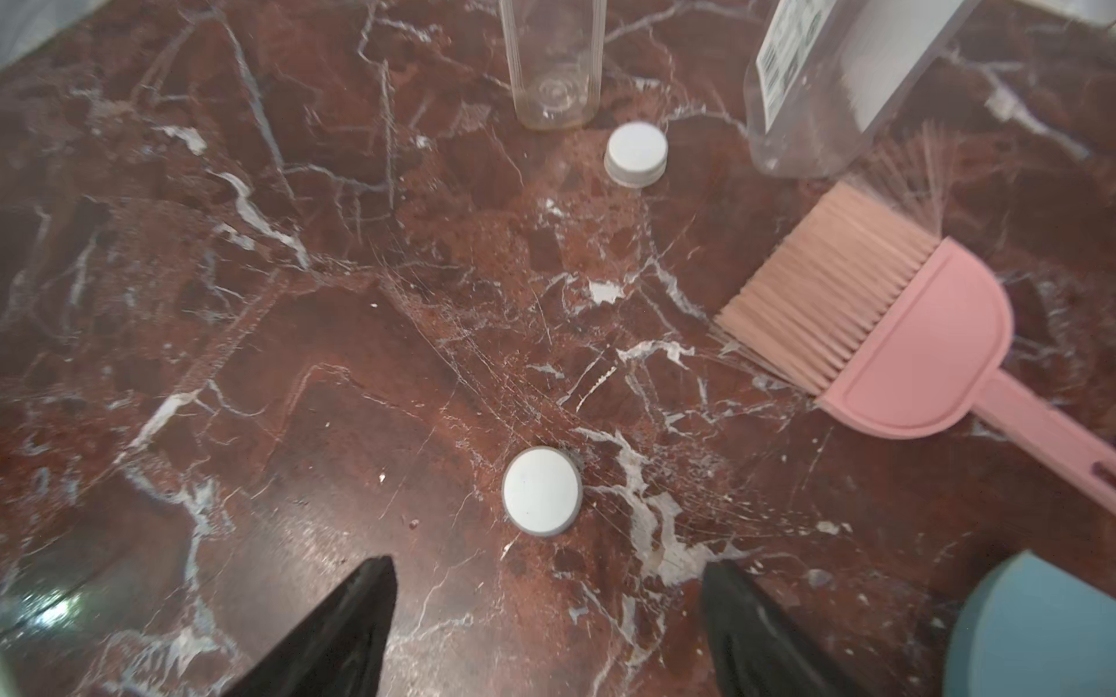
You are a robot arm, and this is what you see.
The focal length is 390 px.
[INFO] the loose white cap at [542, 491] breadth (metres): 0.04
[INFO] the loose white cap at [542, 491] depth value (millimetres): 193
